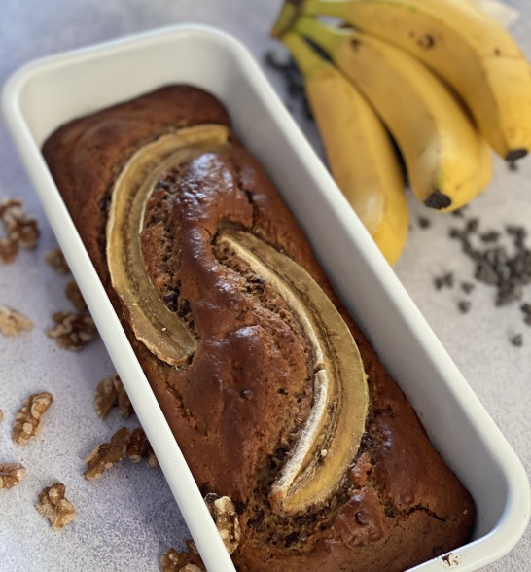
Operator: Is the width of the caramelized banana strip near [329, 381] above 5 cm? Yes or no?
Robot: no
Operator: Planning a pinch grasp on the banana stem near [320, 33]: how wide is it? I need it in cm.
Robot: 1.2 cm
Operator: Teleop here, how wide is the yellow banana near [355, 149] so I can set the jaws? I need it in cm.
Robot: 3.8 cm
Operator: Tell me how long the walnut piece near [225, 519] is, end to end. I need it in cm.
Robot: 2.8 cm
